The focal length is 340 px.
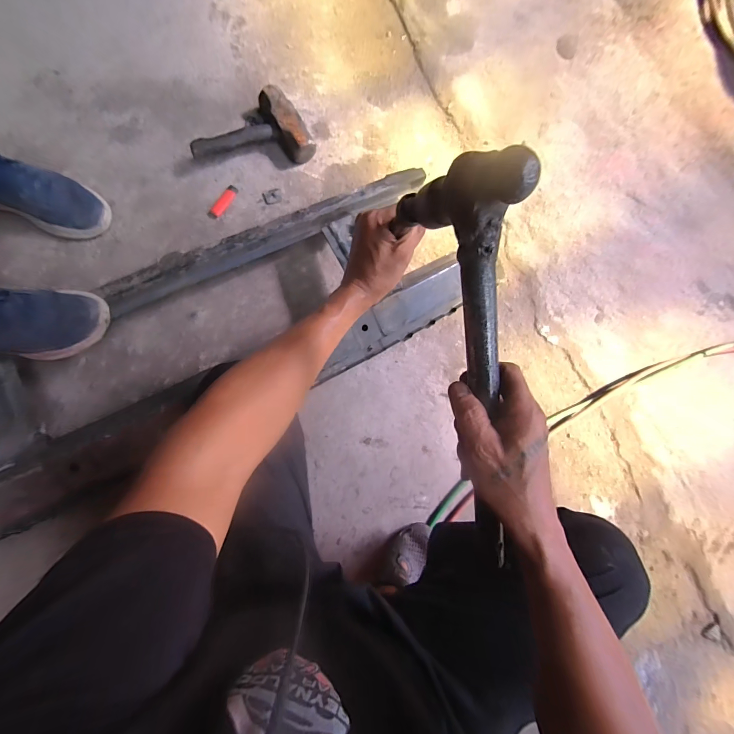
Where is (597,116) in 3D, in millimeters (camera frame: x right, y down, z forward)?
(568, -617, 834)

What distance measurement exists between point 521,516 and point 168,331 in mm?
728

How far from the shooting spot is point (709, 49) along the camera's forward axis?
78.9 cm

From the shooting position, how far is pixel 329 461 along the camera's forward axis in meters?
0.760

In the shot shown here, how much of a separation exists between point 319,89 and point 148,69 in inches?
14.98

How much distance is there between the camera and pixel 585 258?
840 mm

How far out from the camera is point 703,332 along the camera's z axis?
0.801m

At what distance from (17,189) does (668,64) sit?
143.8cm

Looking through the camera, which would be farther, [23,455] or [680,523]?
[680,523]

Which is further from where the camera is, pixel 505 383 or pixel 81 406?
pixel 81 406

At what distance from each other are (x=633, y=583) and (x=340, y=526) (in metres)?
0.501

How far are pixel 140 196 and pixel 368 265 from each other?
2.204 ft

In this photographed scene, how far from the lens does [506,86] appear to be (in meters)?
0.848

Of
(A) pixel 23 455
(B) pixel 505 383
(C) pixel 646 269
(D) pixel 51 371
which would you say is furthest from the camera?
(C) pixel 646 269

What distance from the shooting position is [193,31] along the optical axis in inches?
31.07

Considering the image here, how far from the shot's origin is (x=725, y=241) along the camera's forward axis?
0.793 metres

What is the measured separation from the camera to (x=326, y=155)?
811 mm

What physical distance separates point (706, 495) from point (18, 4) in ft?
6.414

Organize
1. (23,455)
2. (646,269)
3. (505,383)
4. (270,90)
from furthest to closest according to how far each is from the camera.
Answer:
(646,269) > (270,90) > (23,455) > (505,383)

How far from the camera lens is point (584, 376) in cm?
83.2

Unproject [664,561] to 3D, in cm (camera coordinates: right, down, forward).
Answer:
(72.1, 47.1, 81.3)

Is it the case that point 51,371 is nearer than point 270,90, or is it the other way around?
point 51,371

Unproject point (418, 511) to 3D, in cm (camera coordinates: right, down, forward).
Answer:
(11.4, 32.3, 74.9)
